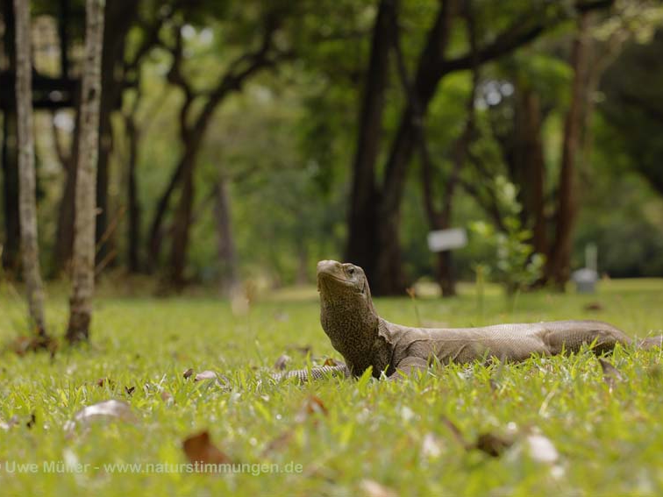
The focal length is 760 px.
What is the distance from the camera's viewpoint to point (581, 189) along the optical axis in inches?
1124

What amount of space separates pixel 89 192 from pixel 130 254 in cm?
1854

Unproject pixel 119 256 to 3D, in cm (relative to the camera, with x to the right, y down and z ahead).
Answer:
(-758, 28, 2721)

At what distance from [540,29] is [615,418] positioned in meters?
14.2

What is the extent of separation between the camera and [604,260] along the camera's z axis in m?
55.9

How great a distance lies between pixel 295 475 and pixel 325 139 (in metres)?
20.7

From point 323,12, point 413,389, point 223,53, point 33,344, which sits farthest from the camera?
point 223,53

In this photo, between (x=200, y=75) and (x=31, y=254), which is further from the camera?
(x=200, y=75)

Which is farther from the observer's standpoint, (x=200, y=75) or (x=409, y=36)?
(x=200, y=75)

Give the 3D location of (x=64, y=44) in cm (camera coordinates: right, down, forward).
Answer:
(-678, -519, 1930)

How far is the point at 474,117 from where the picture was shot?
1648 centimetres

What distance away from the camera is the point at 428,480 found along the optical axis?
197cm

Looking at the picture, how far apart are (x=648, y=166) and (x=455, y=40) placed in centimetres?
1120

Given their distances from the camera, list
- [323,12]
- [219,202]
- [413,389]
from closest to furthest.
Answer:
1. [413,389]
2. [323,12]
3. [219,202]

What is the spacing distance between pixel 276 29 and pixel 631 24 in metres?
9.37

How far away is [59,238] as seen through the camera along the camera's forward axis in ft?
52.8

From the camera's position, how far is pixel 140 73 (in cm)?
2395

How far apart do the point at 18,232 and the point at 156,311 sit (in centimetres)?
965

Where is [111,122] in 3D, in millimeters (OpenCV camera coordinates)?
(-5596, -3217, 19371)

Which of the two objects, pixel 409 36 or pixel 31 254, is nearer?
pixel 31 254

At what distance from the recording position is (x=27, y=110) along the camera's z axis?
22.4 ft

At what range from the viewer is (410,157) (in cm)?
1771

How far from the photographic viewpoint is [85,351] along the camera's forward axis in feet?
20.8
